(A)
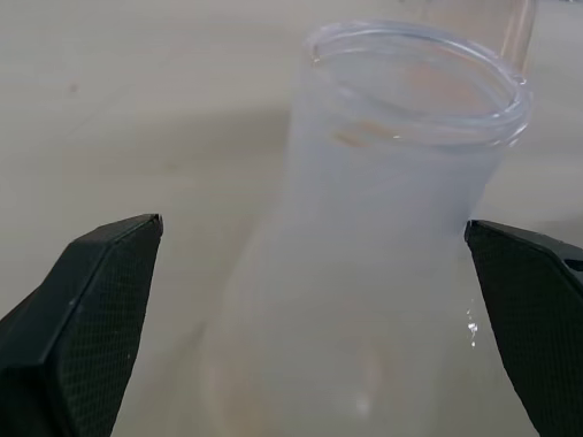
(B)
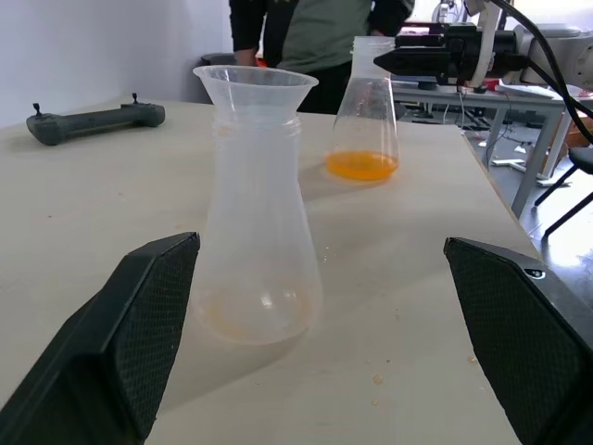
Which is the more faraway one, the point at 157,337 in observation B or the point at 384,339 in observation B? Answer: The point at 384,339 in observation B.
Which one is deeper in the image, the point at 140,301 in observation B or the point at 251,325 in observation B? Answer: The point at 251,325 in observation B.
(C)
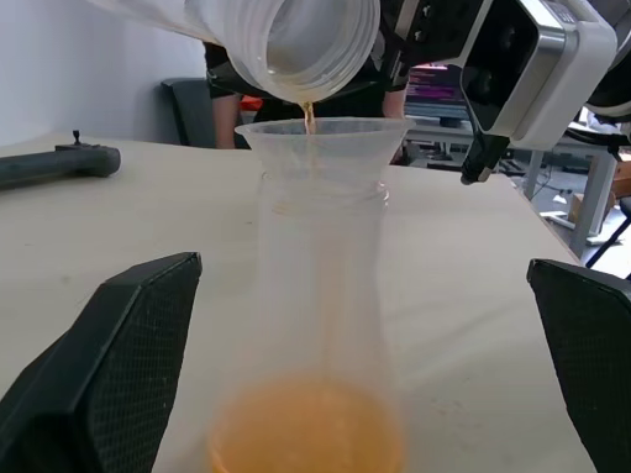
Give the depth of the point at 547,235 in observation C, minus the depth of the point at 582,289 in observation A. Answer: 45.4 centimeters.
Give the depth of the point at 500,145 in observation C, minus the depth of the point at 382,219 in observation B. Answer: -18.9 centimeters.
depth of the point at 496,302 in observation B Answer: 7.9 centimeters.
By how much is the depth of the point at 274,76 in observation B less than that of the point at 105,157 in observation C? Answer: 49.7 centimeters.
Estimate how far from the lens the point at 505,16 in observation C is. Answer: 16.4 centimeters.
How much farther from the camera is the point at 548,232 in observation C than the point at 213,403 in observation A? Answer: 36.8 centimeters.
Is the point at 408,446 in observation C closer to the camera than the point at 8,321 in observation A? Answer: No.
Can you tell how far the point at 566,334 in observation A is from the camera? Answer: 7.0 centimeters.
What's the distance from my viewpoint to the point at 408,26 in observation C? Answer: 18.0 centimeters.
